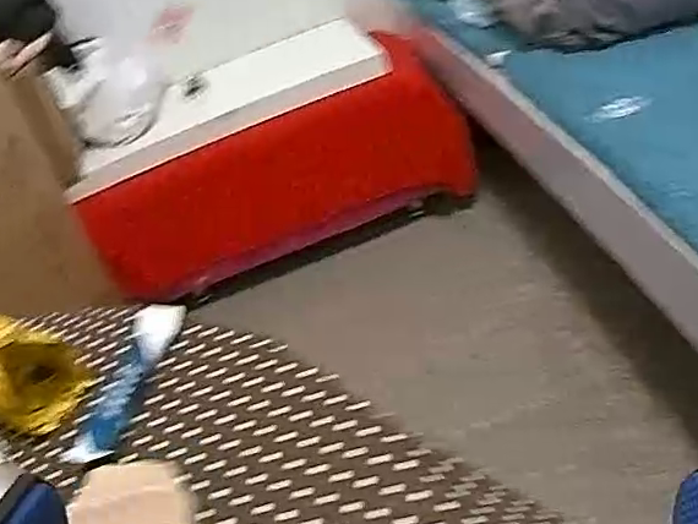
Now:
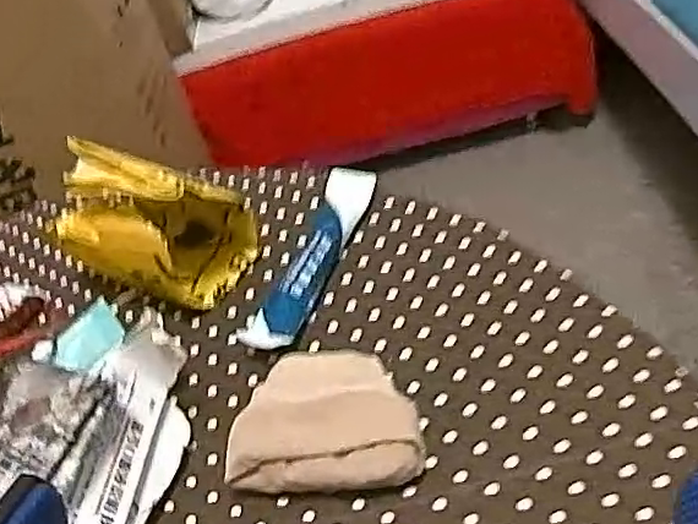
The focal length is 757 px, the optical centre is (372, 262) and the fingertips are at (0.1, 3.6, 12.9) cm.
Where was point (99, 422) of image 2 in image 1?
out of view
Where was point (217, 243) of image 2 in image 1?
[57, 377]
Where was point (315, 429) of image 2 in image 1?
out of view
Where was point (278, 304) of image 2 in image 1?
[101, 424]
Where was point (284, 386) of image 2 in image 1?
[93, 492]
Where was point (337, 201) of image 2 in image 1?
[146, 334]
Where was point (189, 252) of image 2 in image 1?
[37, 387]
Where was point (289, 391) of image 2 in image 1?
[96, 495]
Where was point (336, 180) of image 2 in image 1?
[147, 315]
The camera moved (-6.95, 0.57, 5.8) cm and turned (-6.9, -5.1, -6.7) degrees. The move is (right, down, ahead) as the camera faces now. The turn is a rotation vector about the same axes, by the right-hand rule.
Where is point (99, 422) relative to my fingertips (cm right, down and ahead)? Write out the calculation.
In image 1: out of view, so can't triangulate
Estimated depth ≈ 23.2 cm
Right of the camera ≈ -8.9 cm
Down from the camera ≈ 5.2 cm
Offset = (right, down, depth) − fingertips = (-8.9, 5.2, 23.2) − (0.1, 3.6, 12.9) = (-9.0, 1.6, 10.3) cm
Between the fingers? no
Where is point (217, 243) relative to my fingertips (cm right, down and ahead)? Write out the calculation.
In image 1: (57, 377)
Lens distortion: too large to triangulate
Estimated depth ≈ 34.5 cm
Right of the camera = (x − centre x) × depth / focal length = (217 − 372) × 34.5 / 757 = -7.1 cm
Down from the camera = (y − centre y) × depth / focal length = (243 − 262) × 34.5 / 757 = -0.9 cm
Offset = (right, down, depth) − fingertips = (-7.1, -0.9, 34.5) − (0.1, 3.6, 12.9) = (-7.2, -4.5, 21.6) cm
Between the fingers? no
